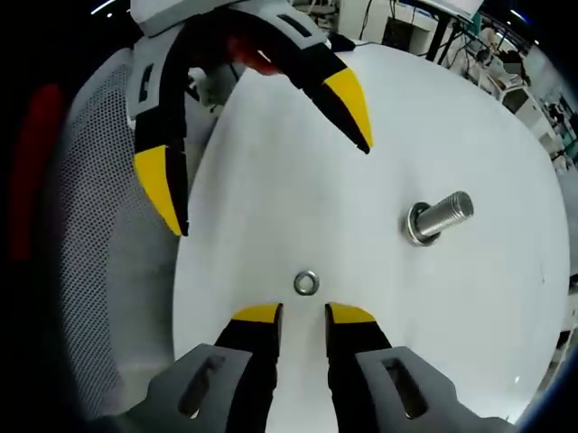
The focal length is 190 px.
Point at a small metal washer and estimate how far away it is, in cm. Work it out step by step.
Location: (308, 274)
Endpoints: (293, 283), (319, 283)
Size in pixels = 319 − 293 = 26 px
Physical size ≈ 1.9 cm
Distance = focal length × physical size ÷ size in pixels = 190 × 1.9 ÷ 26 = 13.9 cm
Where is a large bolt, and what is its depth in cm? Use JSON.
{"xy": [426, 221], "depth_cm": 11.6}
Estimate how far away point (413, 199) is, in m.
0.15
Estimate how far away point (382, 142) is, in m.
0.17
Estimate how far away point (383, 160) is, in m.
0.17
